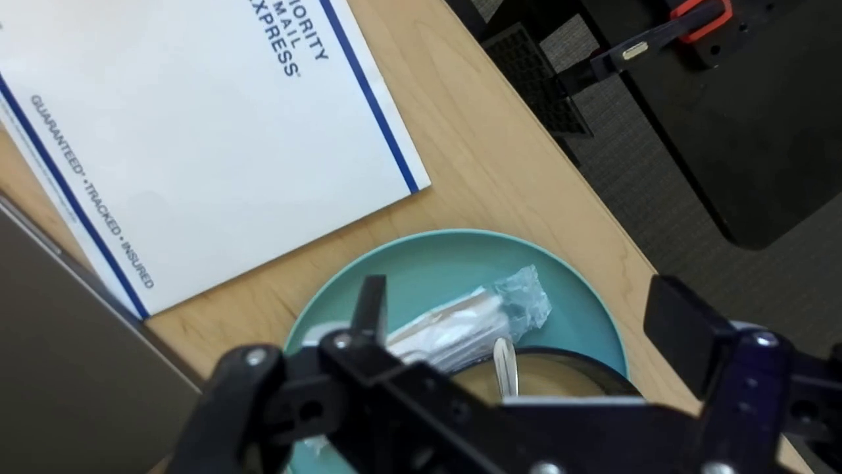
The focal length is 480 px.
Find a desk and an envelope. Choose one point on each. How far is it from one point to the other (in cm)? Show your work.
Desk: at (474, 152), depth ≈ 34.2 cm
Envelope: at (203, 152), depth ≈ 32.1 cm
Offset across the image ≈ 18.3 cm
Depth offset = 34.2 − 32.1 = 2.1 cm
Distance = √(offset across the image² + depth offset²) = √(18.3² + 2.1²) = 18.4 cm
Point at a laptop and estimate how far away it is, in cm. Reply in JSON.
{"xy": [73, 368], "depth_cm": 33.4}
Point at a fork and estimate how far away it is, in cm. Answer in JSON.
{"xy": [506, 368], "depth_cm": 29.8}
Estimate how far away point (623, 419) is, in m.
0.092
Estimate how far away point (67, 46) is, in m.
0.306
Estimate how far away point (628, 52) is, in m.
0.326
